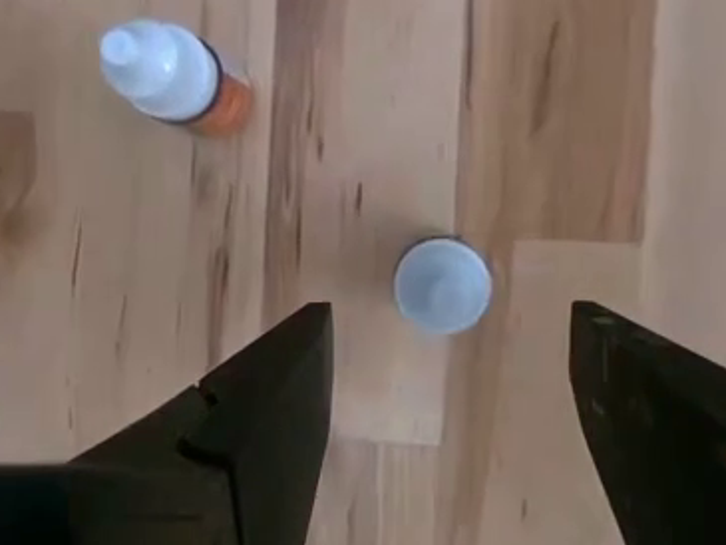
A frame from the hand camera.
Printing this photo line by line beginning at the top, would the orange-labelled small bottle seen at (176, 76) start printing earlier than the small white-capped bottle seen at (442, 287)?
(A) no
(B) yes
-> B
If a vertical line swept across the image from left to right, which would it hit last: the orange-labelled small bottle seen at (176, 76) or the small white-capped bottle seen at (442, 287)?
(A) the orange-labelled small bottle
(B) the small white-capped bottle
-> B
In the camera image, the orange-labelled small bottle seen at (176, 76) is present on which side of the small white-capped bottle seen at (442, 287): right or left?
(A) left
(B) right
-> A
